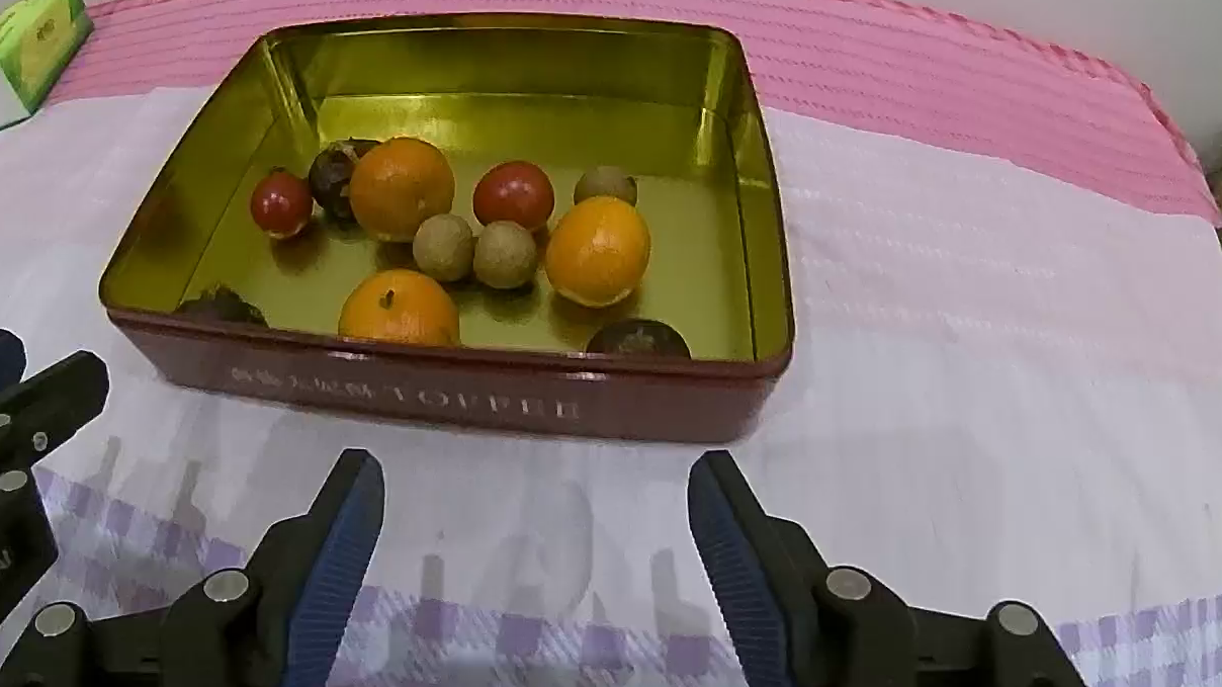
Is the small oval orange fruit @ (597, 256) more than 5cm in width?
no
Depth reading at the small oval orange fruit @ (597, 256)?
20.9cm
